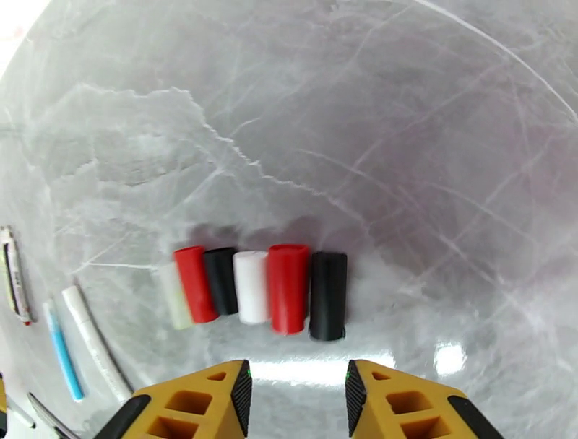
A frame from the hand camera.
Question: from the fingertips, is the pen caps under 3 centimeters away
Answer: No.

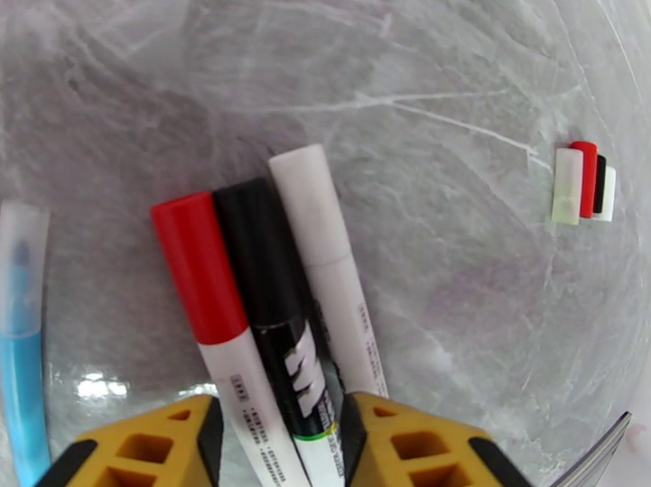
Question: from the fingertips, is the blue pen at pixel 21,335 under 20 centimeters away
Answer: Yes.

